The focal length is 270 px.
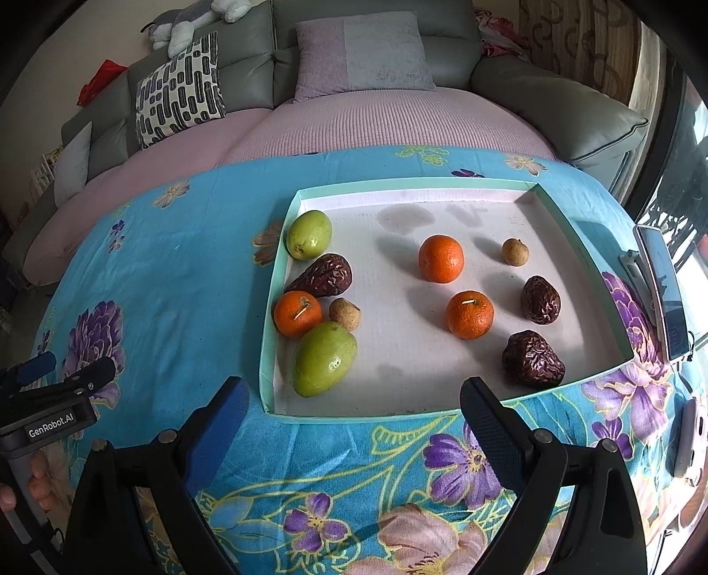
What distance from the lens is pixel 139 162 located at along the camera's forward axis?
0.586 m

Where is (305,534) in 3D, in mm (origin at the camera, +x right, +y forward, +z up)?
(-31, 125, -148)

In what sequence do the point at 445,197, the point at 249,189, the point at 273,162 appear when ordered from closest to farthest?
the point at 445,197 < the point at 249,189 < the point at 273,162

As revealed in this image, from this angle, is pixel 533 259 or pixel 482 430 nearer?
pixel 482 430

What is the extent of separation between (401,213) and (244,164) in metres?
0.300

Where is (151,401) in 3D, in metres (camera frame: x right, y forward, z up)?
(-0.183, 0.184, -0.088)

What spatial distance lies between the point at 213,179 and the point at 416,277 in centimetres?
38.1

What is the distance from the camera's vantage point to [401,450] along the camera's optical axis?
15.6 cm

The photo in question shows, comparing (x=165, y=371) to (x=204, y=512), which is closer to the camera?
(x=204, y=512)

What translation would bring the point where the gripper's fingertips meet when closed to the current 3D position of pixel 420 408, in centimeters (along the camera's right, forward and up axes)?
(4.5, 4.1, -3.5)

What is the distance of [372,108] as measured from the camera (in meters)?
0.476

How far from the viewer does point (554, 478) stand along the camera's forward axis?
4.4 centimetres

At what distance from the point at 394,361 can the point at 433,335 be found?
36 mm

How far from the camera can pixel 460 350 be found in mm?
187

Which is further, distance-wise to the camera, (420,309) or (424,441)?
(420,309)

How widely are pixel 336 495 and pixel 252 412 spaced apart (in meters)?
0.084

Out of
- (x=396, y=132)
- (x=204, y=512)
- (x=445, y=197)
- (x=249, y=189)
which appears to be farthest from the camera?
(x=396, y=132)

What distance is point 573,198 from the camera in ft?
0.913

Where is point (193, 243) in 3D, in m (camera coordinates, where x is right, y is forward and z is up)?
(-0.203, 0.297, 0.077)

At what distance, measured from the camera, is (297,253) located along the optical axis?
233mm

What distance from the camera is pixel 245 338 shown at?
213 millimetres

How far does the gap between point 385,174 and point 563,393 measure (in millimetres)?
318

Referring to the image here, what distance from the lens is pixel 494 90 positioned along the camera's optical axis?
1.767 ft

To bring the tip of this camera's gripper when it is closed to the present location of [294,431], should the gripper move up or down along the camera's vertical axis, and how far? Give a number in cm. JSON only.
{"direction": "down", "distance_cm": 5.1}

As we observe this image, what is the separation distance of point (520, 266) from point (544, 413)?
13.1cm

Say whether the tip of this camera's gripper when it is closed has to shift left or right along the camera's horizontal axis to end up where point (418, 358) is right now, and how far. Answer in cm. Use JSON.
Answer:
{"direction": "right", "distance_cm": 4.6}

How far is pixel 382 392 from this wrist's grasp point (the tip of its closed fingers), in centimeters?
5.9
